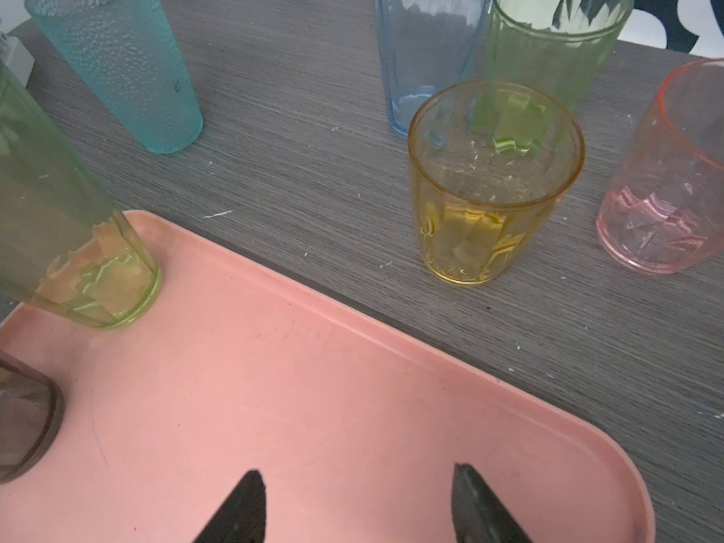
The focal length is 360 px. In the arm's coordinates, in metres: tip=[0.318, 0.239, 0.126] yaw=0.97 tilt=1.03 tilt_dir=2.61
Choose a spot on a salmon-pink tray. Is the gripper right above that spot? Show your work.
Salmon-pink tray: pixel (250, 375)
Where the gripper would land: (381, 499)
Offset right in the picture ≈ -0.079 m
Offset up in the picture ≈ 0.062 m
Picture right, in the arm's axes = (cos(yaw), sin(yaw)) = (cos(0.97), sin(0.97)) = (0.565, 0.825)
Picture up, in the arm's axes = (-sin(yaw), cos(yaw)) = (-0.825, 0.565)
Move = offset right × picture right + offset up × picture up = -0.079 × (0.565, 0.825) + 0.062 × (-0.825, 0.565) = (-0.096, -0.030) m
New position = tip + move = (0.318, 0.239) + (-0.096, -0.030) = (0.222, 0.209) m
Distance to move = √((-0.096)² + (-0.030)²) = 0.101 m
Lined up (within 0.02 m)? 0.101 ≥ 0.02, so no
